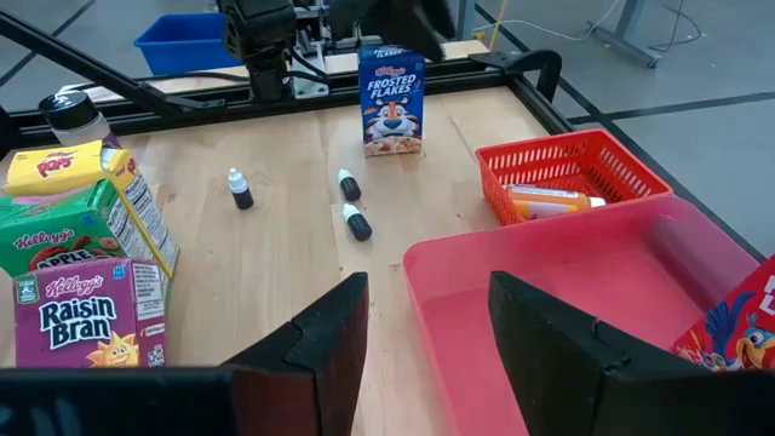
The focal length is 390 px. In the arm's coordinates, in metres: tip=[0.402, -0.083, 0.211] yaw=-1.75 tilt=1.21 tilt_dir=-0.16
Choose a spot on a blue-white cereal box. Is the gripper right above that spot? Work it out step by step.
Blue-white cereal box: at (390, 99)
Spot straight below the gripper: below the picture
Error right in the picture ~ -0.014 m
Error up in the picture ~ 0.353 m
Picture right, in the arm's axes = (cos(yaw), sin(yaw)) = (cos(-1.75), sin(-1.75)) = (-0.178, -0.984)
Picture up, in the arm's axes = (-sin(yaw), cos(yaw)) = (0.984, -0.178)
Move = error right * picture right + error up * picture up = -0.014 * (-0.178, -0.984) + 0.353 * (0.984, -0.178) = (0.350, -0.049) m
Target = tip + move = (0.402, -0.083) + (0.350, -0.049) = (0.752, -0.132) m
Length of the move = sqrt(0.350**2 + (-0.049)**2) = 0.353 m
Lined up (within 0.02 m)? 0.353 >= 0.02, so no
